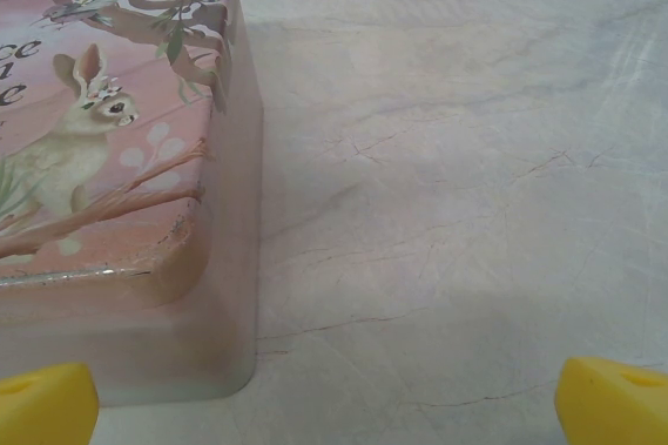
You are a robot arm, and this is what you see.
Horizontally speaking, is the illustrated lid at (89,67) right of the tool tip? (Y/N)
N
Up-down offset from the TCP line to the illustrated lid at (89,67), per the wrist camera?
Seen from the wrist camera, the illustrated lid at (89,67) sits off the gripper axis vertically, at 48 millimetres up.
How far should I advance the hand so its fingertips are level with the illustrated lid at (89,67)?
Along the tool axis, the illustrated lid at (89,67) sits beyond the tool tip by 88 millimetres.
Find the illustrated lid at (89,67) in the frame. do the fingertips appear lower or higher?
In the frame, the fingertips appear lower than the illustrated lid at (89,67).
